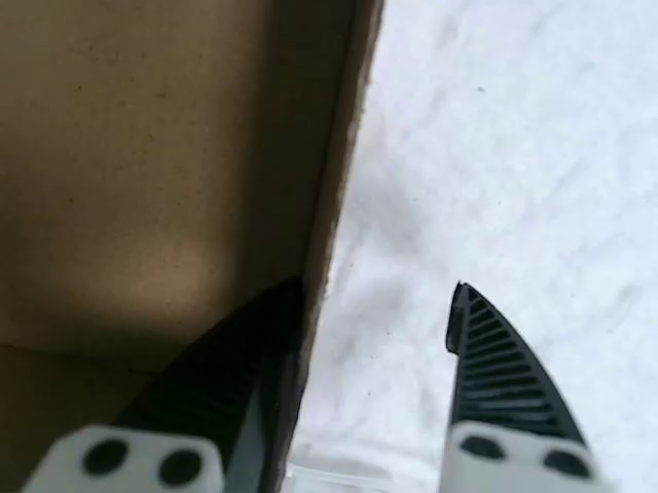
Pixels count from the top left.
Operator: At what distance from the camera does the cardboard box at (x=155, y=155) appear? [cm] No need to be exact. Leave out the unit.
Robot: 13
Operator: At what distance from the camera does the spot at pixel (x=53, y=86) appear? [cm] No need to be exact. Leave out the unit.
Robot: 13
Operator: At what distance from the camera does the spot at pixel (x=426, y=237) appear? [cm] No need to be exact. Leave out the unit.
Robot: 13
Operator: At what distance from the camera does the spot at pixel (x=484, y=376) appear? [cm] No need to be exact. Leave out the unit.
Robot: 9
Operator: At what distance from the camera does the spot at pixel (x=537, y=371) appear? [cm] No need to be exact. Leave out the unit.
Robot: 10
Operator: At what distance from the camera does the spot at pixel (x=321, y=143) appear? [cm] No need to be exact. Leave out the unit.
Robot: 13
